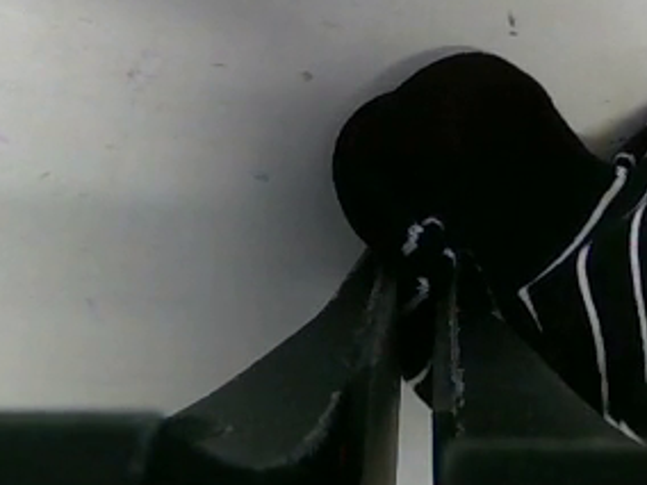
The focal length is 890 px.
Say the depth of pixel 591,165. approx. 6.2 in
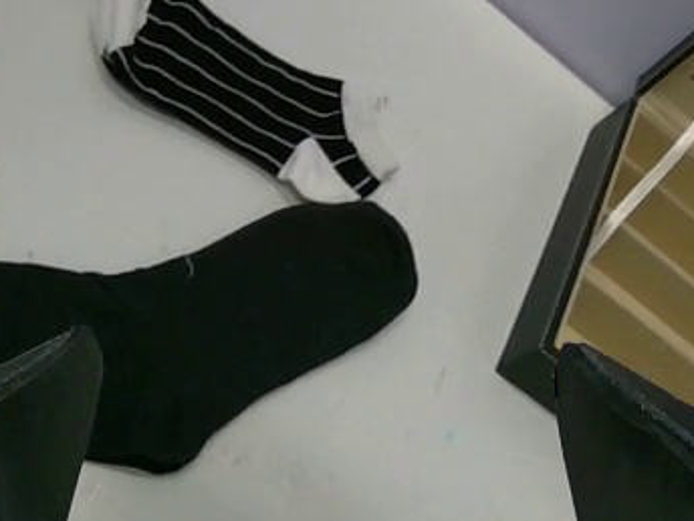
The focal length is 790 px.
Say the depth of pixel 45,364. approx. 4.9 in
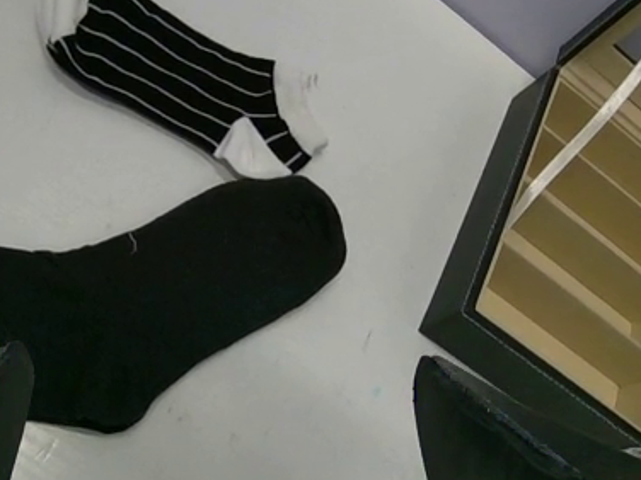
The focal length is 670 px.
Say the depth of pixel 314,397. approx. 15.5 in
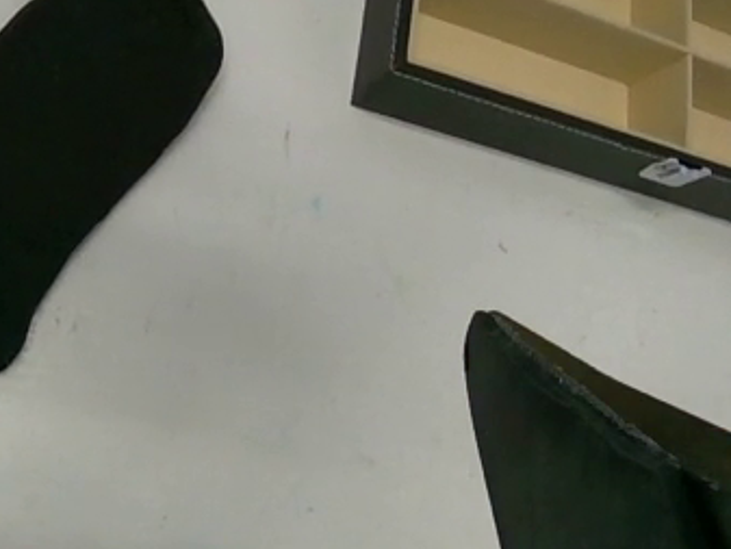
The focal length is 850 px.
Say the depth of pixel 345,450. approx. 15.4 in
